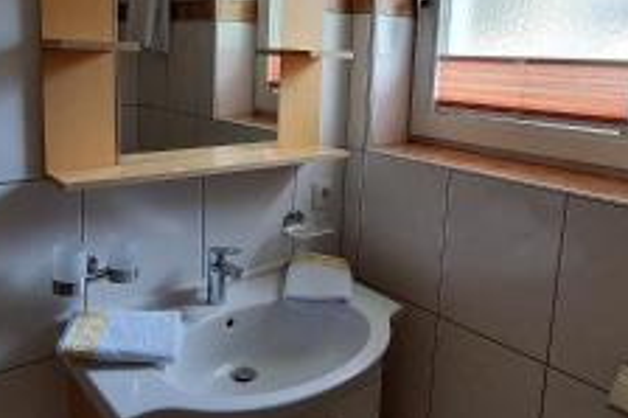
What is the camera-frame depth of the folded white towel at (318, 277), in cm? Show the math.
Opposite edges: (284, 277), (353, 278)
Physical size parallel to the image plane ≈ 17.3 cm
Size in pixels = √((353 − 284)² + (278 − 277)²) = 69 px
Focal length ≈ 600 px
Distance from the camera = focal length × physical size ÷ size in pixels = 600 × 17.3 ÷ 69 = 150.4 cm
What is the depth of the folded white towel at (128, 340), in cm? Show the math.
Opposite edges: (59, 336), (183, 336)
Physical size parallel to the image plane ≈ 24.2 cm
Size in pixels = 183 − 59 = 124 px
Distance from the camera = focal length × physical size ÷ size in pixels = 600 × 24.2 ÷ 124 = 117.1 cm
